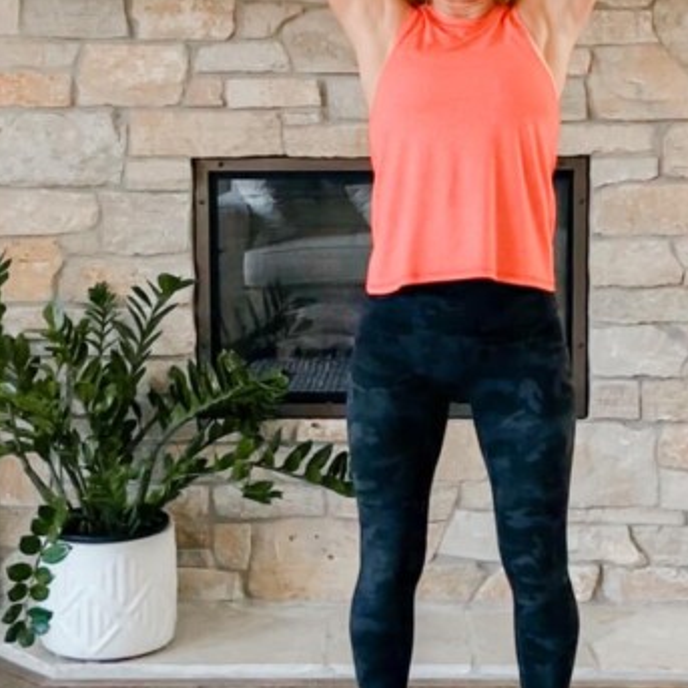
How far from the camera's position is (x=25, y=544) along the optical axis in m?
3.17

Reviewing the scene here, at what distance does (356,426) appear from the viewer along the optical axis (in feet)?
7.98

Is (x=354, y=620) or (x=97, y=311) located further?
(x=97, y=311)

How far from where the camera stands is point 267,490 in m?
3.30

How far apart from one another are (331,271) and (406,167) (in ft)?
4.00

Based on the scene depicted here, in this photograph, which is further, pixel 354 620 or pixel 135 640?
pixel 135 640

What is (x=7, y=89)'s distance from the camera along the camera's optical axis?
3415 mm

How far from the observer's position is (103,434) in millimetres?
3294

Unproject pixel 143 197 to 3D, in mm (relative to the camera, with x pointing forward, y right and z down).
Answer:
(3457, -421, -308)

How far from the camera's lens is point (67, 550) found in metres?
3.14

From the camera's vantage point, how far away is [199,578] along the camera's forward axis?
359 cm

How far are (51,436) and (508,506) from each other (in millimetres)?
1173

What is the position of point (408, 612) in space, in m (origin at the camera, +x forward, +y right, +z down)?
(2.53, 0.10, 0.41)

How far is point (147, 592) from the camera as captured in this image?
3.26 m

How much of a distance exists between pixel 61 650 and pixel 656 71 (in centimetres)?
167

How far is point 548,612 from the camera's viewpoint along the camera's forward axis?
8.11 feet

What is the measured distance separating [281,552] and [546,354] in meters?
1.34

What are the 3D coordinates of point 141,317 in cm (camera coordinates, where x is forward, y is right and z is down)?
(340, -42, -5)

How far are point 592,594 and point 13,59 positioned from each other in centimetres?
167

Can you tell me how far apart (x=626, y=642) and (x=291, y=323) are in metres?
0.98
